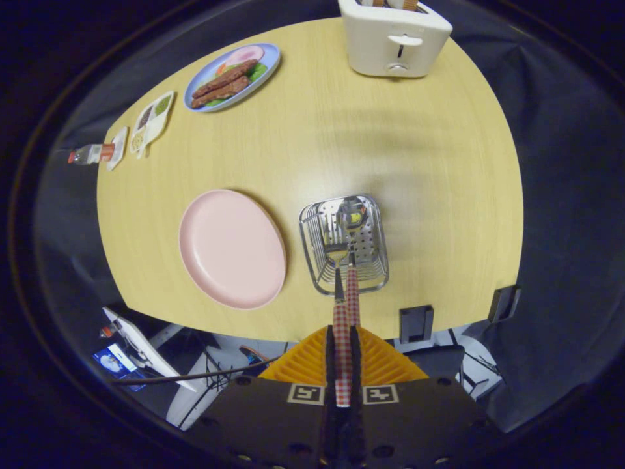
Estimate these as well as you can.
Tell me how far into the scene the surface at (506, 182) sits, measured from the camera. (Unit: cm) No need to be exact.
The camera is 22 centimeters from the surface at (506, 182).

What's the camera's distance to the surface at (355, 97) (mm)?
I'd estimate 244 millimeters.

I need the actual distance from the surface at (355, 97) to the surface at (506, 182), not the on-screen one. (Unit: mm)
About 287 millimeters, straight-line.

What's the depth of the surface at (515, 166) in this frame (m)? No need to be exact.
Around 0.20 meters.

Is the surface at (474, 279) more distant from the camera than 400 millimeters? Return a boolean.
false

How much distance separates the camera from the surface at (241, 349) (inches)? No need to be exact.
The camera is 44 inches from the surface at (241, 349).

